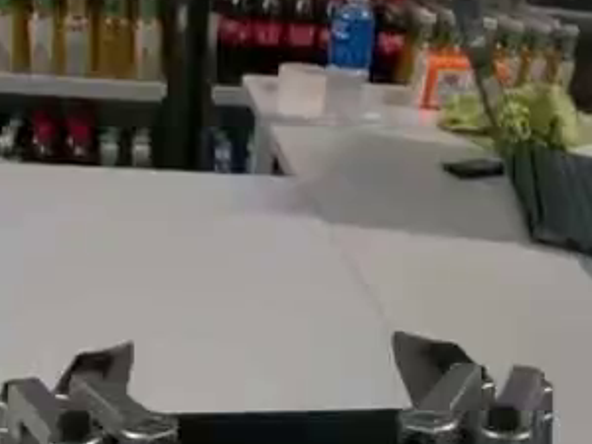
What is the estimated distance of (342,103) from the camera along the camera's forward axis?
978 millimetres

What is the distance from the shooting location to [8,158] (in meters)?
1.369

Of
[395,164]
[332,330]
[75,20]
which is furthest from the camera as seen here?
[75,20]

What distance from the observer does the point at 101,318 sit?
1.439 ft

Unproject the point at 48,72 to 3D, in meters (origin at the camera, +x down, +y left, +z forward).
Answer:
(-0.313, 0.520, 1.330)

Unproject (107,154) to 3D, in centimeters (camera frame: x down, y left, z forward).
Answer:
(-14.8, 41.9, 141.9)

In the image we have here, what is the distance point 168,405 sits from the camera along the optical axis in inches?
14.47

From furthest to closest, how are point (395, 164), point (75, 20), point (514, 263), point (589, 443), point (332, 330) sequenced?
point (75, 20) → point (395, 164) → point (514, 263) → point (332, 330) → point (589, 443)

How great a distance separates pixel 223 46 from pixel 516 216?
85.0 centimetres

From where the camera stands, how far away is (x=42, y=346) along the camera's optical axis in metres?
0.401

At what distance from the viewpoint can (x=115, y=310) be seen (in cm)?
44.9

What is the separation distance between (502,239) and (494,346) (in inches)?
8.32

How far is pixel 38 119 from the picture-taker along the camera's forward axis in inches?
57.01

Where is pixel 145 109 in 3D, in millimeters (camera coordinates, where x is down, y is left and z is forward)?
(-274, 371, 1570)

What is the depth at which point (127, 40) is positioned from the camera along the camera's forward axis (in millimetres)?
1350

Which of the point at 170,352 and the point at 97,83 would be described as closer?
the point at 170,352

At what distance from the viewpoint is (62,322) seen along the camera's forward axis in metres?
0.427

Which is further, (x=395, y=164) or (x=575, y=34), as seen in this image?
(x=575, y=34)

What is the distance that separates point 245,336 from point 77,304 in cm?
12.1

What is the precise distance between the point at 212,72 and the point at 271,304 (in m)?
0.921

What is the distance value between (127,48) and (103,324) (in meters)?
1.048

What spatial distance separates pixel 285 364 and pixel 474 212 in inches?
15.08

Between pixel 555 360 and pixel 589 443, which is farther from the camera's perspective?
pixel 555 360
